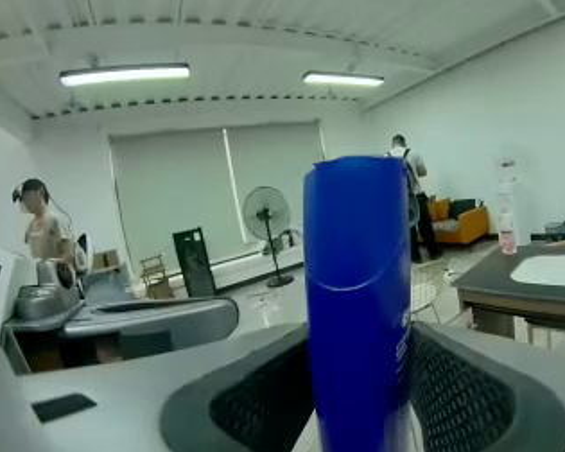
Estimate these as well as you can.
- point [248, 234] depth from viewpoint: 4.5 m.
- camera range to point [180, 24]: 2.0 m.
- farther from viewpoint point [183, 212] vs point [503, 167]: Point [183, 212].
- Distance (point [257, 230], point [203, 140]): 1.6 m.
